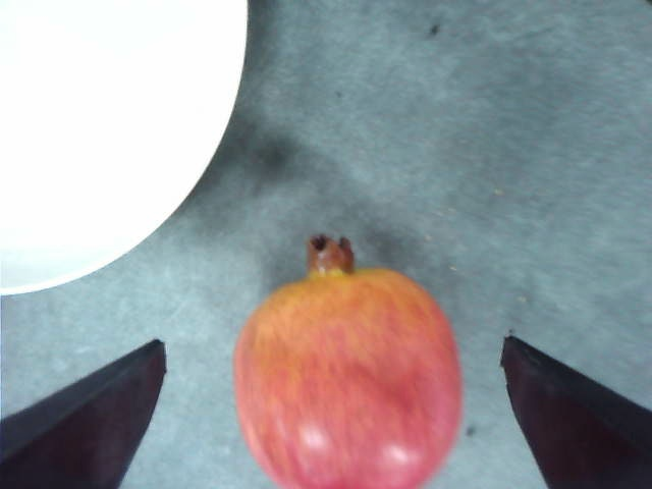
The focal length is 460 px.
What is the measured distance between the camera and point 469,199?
7.28 inches

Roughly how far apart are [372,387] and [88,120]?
0.15m

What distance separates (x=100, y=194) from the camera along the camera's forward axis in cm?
18.4

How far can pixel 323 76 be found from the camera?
17.8 cm

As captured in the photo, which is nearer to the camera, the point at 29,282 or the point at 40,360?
the point at 29,282

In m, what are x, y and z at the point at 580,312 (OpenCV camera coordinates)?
(0.101, 0.029, 0.192)

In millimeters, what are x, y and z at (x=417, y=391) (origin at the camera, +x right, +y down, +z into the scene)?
(23, 41, 127)

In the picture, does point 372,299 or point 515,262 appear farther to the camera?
point 515,262

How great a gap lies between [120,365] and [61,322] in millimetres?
115

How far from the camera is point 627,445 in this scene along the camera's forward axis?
75 mm

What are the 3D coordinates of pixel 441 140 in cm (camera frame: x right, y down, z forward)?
(4.2, -4.1, 18.1)

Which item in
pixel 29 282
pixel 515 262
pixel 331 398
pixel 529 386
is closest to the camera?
pixel 529 386

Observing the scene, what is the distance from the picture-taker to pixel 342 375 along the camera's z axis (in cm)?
12.4

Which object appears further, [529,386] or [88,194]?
[88,194]

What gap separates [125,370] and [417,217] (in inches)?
4.80

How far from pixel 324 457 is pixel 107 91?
0.15m

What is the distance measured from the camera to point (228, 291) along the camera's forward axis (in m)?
0.19

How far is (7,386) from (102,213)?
0.10 metres

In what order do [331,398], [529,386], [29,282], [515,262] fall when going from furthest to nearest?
[515,262] > [29,282] > [331,398] > [529,386]

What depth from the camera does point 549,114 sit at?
0.587ft

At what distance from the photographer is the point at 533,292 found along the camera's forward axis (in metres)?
0.19

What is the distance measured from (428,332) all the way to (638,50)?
0.14 m

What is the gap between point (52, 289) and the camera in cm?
19.6
